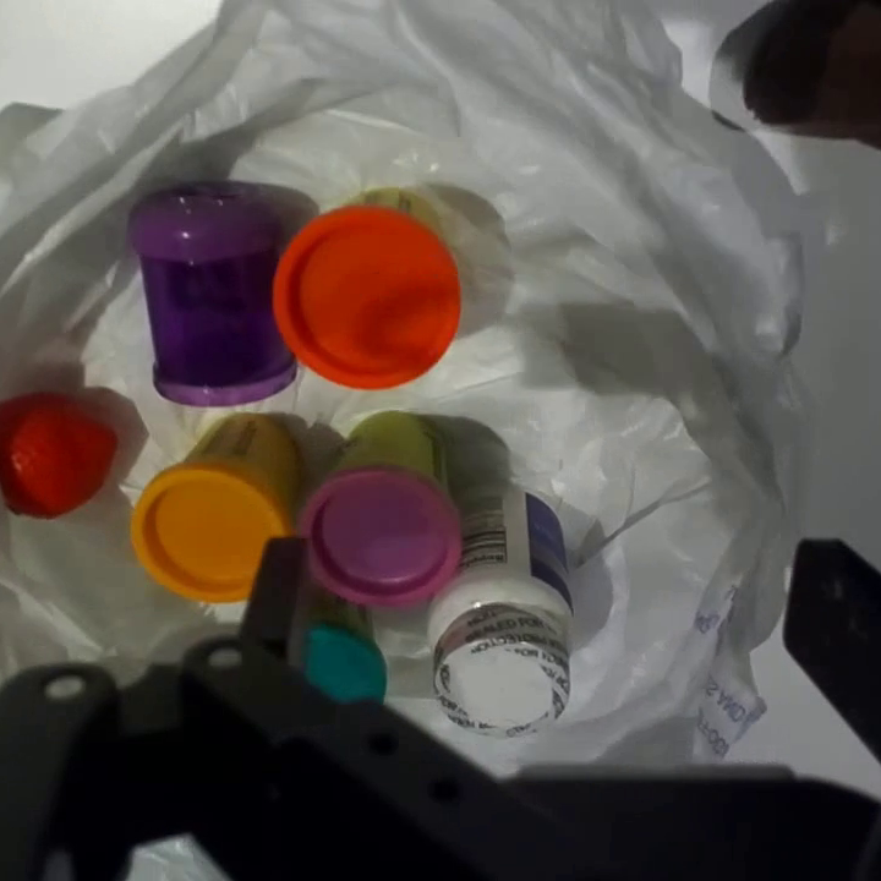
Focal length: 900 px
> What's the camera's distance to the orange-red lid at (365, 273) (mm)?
I'd estimate 240 millimeters.
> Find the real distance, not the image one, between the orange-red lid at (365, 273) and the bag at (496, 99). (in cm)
It's about 5.6 centimeters.
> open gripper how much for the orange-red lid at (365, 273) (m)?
0.050 meters, roughly.
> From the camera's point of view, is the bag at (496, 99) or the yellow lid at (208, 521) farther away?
The yellow lid sits farther back.
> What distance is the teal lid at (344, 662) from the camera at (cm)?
About 29.9 centimeters.
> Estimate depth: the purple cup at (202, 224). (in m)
Maybe 0.249 meters.
